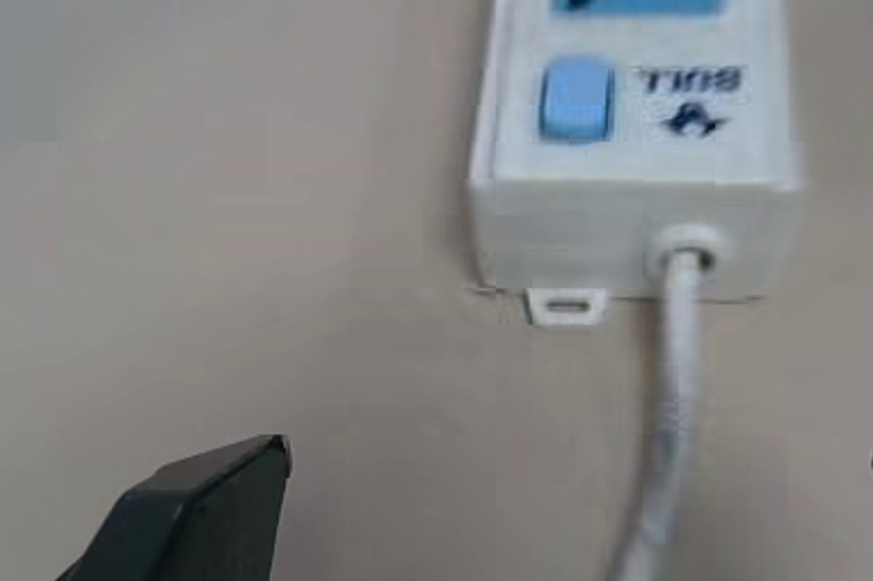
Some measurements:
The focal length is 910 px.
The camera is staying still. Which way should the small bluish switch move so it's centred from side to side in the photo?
left
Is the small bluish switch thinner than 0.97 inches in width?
yes
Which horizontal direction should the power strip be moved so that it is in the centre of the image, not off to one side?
left
